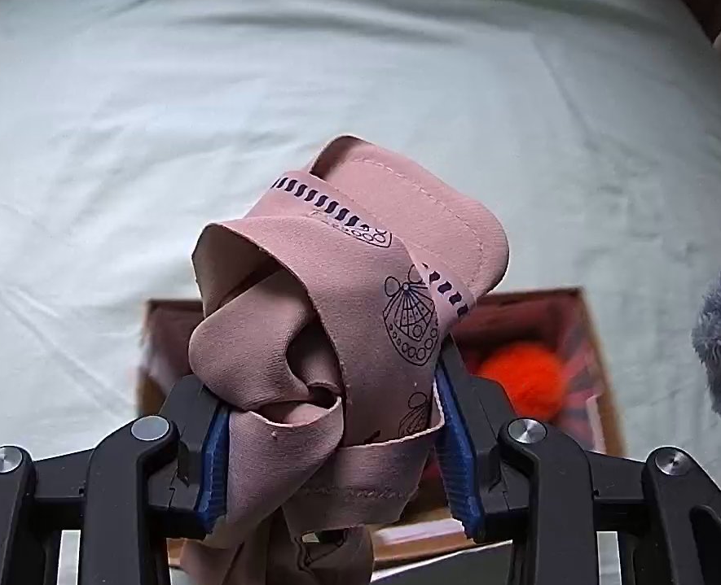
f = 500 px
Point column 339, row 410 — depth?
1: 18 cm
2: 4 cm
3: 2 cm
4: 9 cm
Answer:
4
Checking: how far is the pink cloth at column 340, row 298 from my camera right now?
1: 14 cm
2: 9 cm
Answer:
2
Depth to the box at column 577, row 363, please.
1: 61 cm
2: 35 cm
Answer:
2
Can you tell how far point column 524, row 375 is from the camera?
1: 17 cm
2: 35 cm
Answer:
2
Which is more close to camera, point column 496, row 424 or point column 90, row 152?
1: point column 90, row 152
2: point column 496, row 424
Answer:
2
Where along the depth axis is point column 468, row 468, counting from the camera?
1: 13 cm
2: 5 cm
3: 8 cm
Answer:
3
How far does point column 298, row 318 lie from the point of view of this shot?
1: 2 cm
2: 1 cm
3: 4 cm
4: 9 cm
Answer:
4
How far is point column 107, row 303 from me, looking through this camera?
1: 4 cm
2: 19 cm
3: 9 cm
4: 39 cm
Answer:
4
